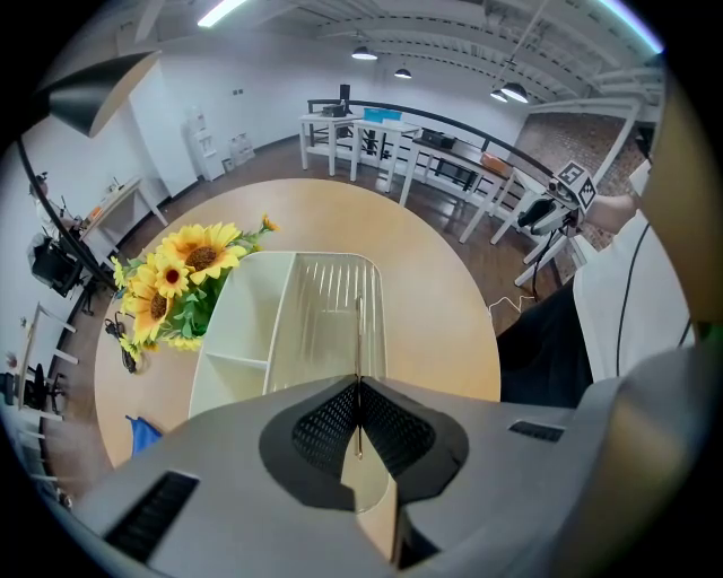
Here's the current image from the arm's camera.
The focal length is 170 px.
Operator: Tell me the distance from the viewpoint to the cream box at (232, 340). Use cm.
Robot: 13.7 cm
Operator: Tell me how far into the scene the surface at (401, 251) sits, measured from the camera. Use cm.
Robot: 35.8 cm
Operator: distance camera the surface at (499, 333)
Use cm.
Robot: 108.8 cm
